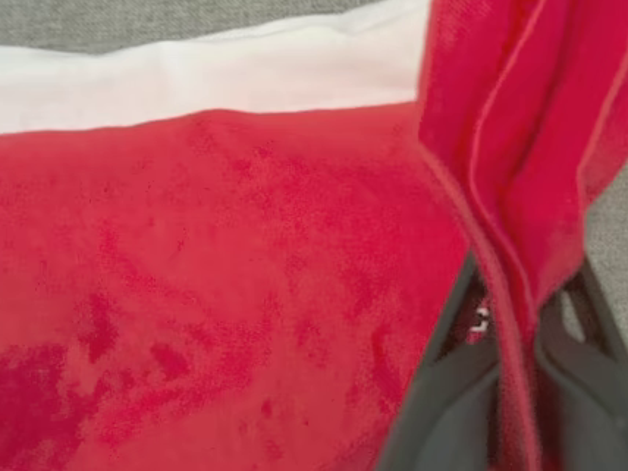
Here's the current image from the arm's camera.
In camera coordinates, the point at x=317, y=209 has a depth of 17.7 centimeters.
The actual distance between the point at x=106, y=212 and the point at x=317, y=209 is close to 5.0 centimeters.
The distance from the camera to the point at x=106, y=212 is 18.8 centimeters.
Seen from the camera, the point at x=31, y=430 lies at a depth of 18.2 centimeters.
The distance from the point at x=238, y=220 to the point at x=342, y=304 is 3.2 centimeters.
